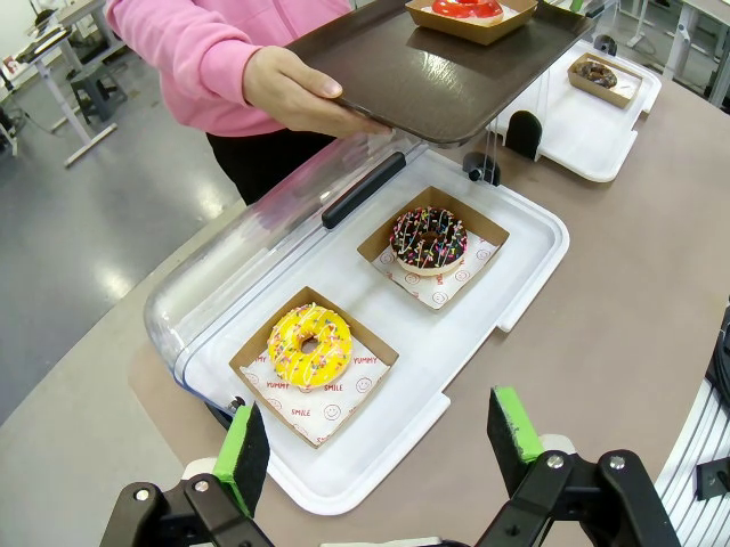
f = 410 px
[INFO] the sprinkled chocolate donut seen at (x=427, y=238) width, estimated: 90 mm.
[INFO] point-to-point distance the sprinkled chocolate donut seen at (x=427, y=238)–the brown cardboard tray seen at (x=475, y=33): 256 mm.
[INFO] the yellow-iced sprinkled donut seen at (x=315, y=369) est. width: 89 mm.
